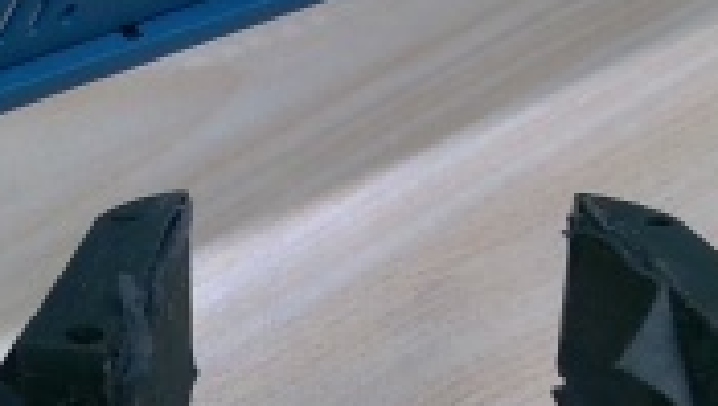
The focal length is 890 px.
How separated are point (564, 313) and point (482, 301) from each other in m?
0.048

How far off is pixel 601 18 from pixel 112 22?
110 mm

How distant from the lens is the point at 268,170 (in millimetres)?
171

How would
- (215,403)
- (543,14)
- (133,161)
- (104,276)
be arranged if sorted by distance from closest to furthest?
(104,276), (215,403), (133,161), (543,14)

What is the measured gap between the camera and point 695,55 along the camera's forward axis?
20.7cm

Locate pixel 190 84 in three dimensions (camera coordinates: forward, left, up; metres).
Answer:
(0.178, 0.034, 0.024)

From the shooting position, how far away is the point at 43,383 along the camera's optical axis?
0.069m

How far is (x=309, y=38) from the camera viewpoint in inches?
7.47

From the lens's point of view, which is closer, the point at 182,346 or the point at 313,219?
the point at 182,346

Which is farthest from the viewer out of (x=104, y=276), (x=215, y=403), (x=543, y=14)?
(x=543, y=14)

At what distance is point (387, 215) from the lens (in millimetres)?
171

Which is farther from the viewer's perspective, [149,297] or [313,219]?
[313,219]

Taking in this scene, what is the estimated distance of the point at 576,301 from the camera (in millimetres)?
110

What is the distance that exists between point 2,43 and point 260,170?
0.053 m

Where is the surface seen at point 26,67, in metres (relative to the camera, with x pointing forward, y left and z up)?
(0.166, 0.063, 0.026)

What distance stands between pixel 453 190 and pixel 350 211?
0.84 inches

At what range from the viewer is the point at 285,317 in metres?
0.156

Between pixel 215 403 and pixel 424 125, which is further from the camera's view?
pixel 424 125

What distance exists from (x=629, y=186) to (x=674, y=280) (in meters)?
0.102

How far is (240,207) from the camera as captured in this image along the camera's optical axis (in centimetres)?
16.6

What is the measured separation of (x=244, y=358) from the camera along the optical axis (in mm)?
151

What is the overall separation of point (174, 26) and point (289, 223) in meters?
0.047

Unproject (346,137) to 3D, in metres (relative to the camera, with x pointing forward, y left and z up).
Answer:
(0.178, 0.003, 0.013)
